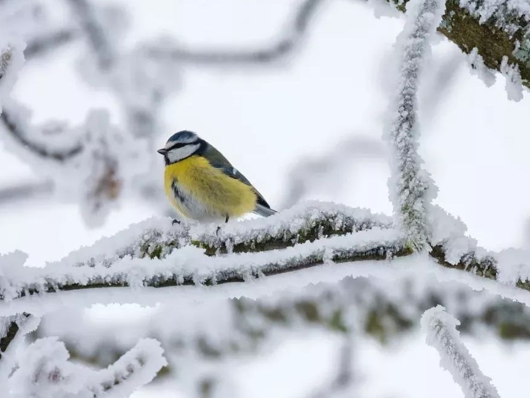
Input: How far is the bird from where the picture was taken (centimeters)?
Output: About 76.4cm
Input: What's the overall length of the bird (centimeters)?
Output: About 10.5cm
